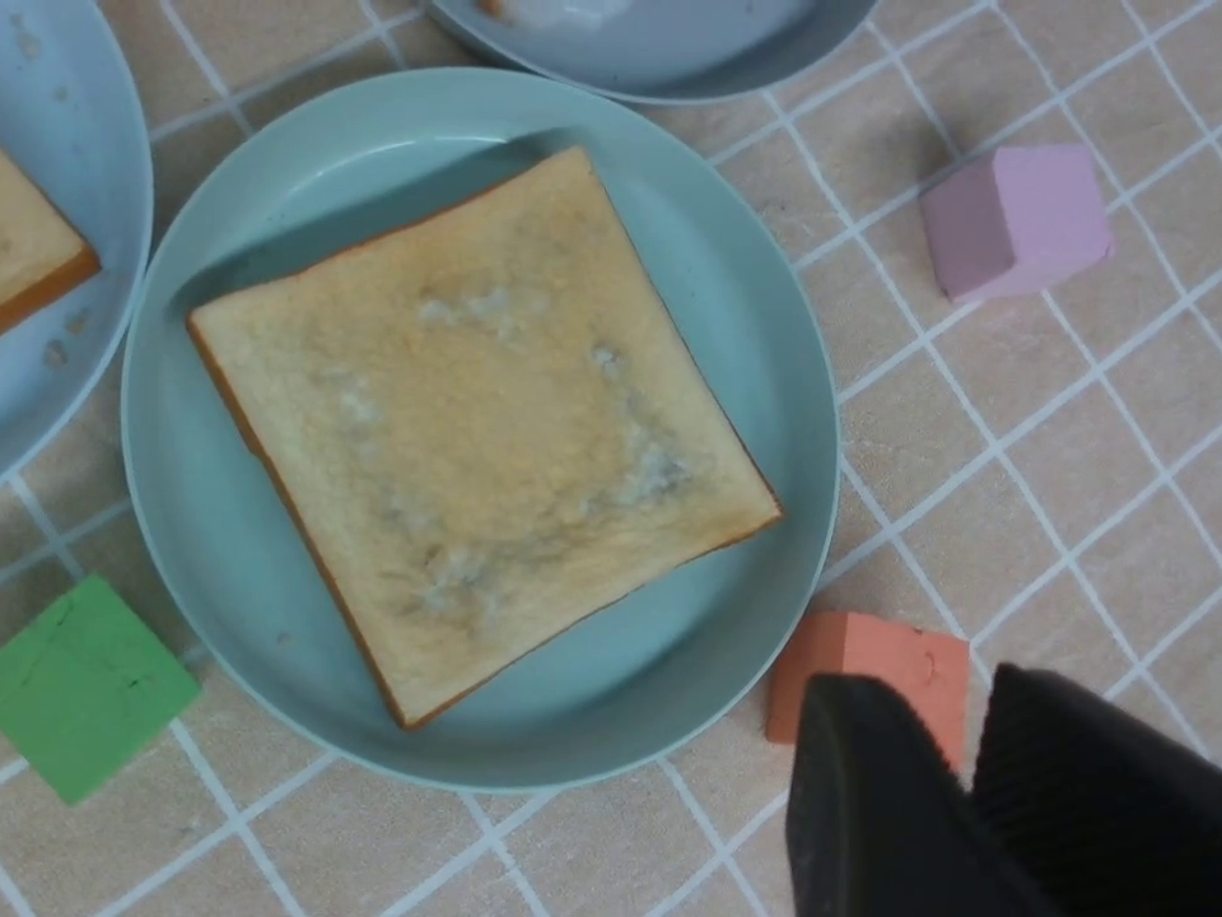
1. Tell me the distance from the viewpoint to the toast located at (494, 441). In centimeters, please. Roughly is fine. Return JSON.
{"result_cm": 29}
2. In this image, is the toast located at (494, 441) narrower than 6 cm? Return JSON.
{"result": false}
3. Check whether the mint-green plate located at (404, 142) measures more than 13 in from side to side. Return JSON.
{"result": false}
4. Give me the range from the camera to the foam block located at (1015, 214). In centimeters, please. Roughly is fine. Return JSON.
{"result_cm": 33}
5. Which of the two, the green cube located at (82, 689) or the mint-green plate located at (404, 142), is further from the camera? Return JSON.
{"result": "mint-green plate"}
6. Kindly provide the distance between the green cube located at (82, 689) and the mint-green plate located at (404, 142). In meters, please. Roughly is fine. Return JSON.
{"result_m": 0.17}
